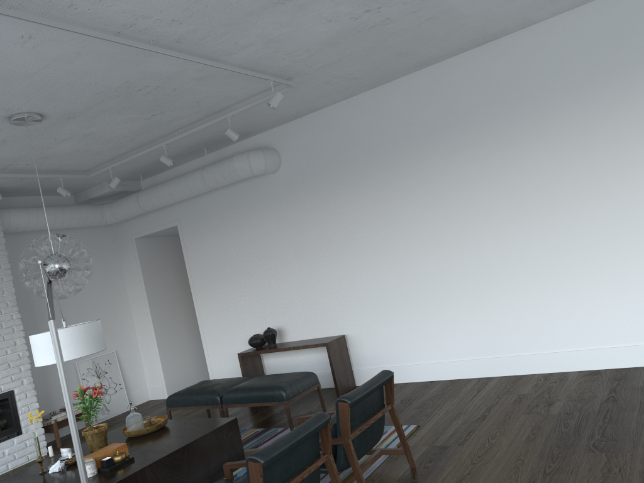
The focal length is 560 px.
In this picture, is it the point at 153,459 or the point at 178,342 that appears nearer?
the point at 153,459

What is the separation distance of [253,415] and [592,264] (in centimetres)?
383

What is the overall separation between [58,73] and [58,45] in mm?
460

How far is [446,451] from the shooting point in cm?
399

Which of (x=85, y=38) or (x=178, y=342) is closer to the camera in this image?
(x=85, y=38)

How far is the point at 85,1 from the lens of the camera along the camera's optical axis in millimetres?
3110

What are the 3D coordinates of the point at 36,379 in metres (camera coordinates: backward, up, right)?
(-7.17, -1.77, -3.66)

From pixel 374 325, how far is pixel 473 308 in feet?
3.86

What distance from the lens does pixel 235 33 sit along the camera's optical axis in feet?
12.9

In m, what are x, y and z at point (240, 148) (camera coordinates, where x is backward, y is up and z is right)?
(-7.12, 1.19, -1.04)

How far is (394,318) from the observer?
618cm

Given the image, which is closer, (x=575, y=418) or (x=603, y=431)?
(x=603, y=431)

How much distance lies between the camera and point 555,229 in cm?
521

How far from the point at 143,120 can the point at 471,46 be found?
10.7 feet

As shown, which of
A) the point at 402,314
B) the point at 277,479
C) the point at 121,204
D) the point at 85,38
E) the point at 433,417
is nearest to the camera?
the point at 277,479

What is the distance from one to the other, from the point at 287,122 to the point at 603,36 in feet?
11.2

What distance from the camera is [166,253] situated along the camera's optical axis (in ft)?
29.0

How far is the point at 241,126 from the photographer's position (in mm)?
6397

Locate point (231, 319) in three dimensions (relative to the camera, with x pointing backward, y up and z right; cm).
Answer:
(-748, -105, -122)

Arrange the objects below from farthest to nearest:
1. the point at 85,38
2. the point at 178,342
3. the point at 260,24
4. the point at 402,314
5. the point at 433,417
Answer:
1. the point at 178,342
2. the point at 402,314
3. the point at 433,417
4. the point at 260,24
5. the point at 85,38

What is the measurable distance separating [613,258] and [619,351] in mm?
833

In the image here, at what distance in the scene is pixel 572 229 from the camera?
16.8ft

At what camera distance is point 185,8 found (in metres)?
3.43
